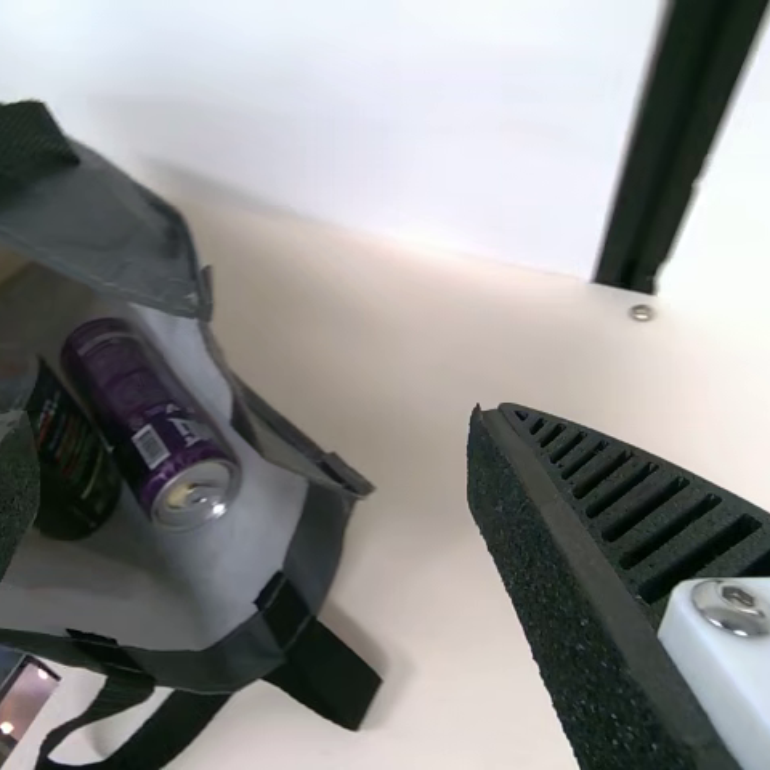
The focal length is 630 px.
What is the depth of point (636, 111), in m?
0.336
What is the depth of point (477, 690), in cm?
30.4
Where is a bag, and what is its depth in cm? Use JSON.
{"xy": [202, 613], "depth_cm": 33.3}
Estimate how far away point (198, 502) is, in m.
0.357
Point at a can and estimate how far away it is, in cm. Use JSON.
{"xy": [177, 466], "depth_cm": 33.6}
